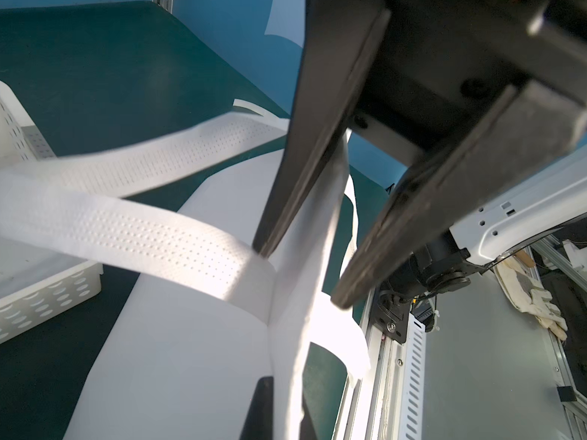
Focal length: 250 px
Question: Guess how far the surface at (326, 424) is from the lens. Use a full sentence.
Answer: The surface at (326, 424) sits 11.4 in from the camera.

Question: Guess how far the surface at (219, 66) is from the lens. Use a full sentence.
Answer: The surface at (219, 66) sits 21.9 in from the camera.

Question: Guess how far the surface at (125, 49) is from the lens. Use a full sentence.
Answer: The surface at (125, 49) sits 17.5 in from the camera.

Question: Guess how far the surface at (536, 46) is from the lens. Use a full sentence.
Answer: The surface at (536, 46) sits 2.6 in from the camera.

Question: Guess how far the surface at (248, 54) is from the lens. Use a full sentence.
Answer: The surface at (248, 54) sits 23.2 in from the camera.

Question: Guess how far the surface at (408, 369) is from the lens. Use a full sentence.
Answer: The surface at (408, 369) sits 15.2 in from the camera.

